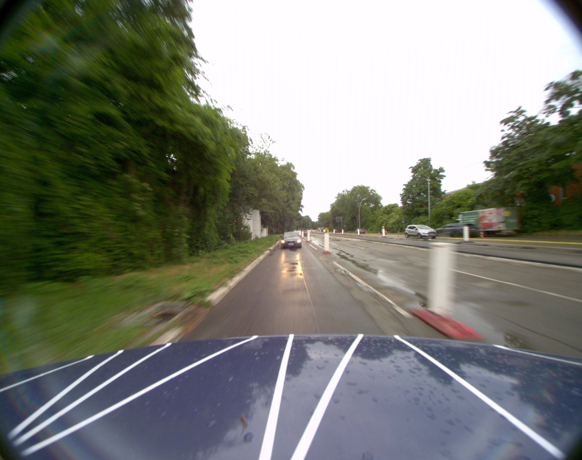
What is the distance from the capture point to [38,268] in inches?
185

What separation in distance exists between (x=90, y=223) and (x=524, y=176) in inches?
1308

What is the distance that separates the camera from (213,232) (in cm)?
1282

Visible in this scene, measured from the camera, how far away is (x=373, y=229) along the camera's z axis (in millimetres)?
64174

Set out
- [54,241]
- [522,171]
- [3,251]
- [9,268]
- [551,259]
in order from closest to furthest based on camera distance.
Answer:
[3,251] < [9,268] < [54,241] < [551,259] < [522,171]

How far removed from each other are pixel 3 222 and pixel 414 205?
151 feet

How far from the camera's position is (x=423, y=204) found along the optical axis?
3853 centimetres

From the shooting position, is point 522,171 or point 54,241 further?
point 522,171

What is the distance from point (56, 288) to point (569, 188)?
39906 millimetres

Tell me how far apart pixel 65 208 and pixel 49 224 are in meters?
0.50

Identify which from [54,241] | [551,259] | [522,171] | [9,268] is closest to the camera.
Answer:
[9,268]

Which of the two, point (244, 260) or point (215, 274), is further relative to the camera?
point (244, 260)

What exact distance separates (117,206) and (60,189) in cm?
111

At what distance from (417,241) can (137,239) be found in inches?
875

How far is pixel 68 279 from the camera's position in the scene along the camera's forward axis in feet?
16.6

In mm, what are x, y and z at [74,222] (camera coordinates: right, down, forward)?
(-5438, -241, 5108)

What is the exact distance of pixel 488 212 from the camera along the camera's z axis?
830 inches

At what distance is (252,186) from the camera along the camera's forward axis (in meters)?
23.9

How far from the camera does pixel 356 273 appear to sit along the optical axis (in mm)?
7908

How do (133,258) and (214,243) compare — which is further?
(214,243)

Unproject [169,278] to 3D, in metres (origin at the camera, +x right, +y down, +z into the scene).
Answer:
(-3.80, 1.43, 6.33)

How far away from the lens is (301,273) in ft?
27.1

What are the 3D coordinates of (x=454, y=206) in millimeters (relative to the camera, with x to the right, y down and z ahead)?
(23584, -3762, 29707)
